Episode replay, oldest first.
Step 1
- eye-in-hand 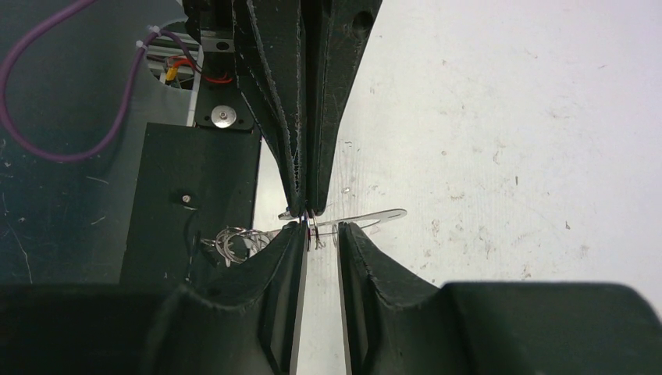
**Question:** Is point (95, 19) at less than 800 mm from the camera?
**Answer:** yes

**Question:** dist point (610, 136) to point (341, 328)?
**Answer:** That's roughly 487 mm.

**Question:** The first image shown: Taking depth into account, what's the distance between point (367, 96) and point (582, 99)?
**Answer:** 340 mm or so.

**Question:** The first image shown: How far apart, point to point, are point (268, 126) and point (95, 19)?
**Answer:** The distance is about 408 mm.

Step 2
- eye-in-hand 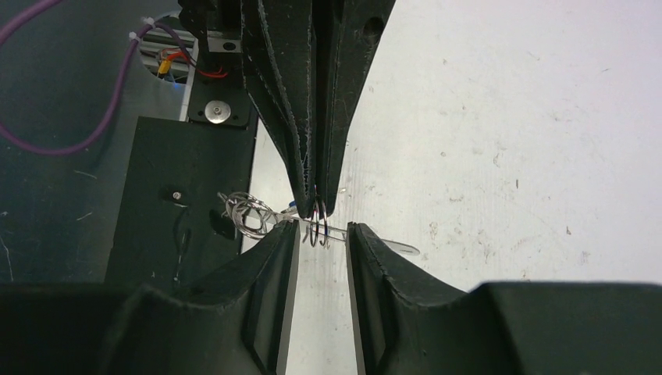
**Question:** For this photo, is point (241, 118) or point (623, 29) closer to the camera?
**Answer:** Looks like point (241, 118).

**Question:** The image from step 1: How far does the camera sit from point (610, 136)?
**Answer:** Estimated at 503 mm.

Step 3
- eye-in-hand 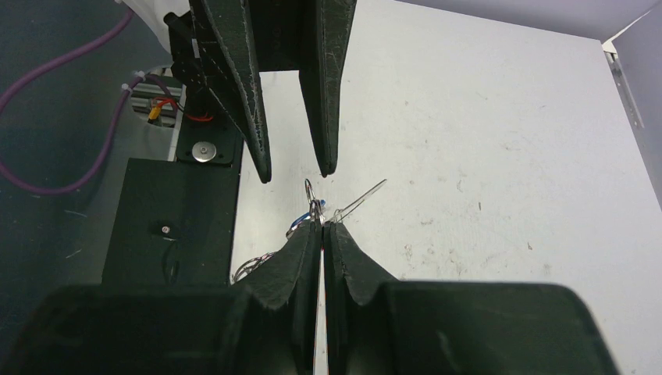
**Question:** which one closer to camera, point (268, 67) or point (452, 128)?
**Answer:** Point (268, 67) is closest.

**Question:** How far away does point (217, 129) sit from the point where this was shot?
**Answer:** It's roughly 446 mm from the lens.

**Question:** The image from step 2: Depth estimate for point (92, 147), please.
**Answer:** Depth: 372 mm.

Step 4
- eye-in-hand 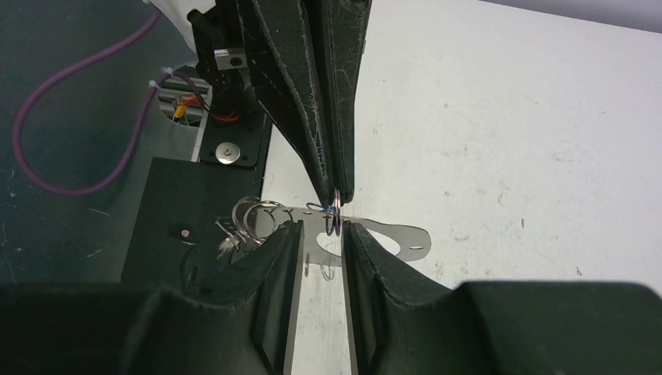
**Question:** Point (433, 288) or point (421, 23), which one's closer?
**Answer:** Looks like point (433, 288).

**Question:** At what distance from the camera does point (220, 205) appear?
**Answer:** I'd estimate 396 mm.

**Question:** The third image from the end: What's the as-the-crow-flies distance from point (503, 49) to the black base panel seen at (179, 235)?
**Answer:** Estimated: 506 mm.

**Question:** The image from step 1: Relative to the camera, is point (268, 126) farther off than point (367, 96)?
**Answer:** no

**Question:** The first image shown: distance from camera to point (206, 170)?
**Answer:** It's about 395 mm away.

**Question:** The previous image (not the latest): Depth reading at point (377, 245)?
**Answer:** Maybe 443 mm.

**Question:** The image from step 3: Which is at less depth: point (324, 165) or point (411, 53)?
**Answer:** The closer one is point (324, 165).

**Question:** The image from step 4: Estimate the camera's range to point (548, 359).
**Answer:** Depth: 30 mm.

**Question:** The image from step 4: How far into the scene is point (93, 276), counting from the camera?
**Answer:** The depth is 358 mm.

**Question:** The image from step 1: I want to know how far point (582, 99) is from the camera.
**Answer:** That's 509 mm.

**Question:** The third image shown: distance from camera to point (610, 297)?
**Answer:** Looks like 492 mm.

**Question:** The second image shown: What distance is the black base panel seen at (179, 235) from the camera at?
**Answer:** It's about 364 mm away.

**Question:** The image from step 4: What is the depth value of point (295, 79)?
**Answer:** I'd say 128 mm.

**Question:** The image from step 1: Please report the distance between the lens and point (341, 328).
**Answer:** 386 mm from the camera.

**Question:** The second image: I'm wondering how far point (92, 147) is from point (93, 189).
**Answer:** Around 48 mm.

